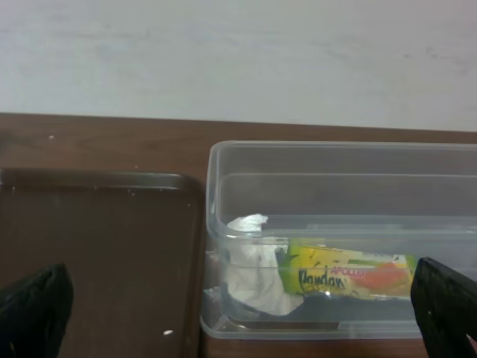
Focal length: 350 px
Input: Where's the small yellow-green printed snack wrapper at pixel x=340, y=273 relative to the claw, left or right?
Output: Right
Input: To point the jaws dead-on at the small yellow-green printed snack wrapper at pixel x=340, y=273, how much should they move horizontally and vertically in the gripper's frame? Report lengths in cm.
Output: 9.1 centimeters to the right, then 13.9 centimeters down
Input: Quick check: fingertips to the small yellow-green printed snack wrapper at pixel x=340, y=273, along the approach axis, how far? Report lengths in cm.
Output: Approx. 16.3 centimeters
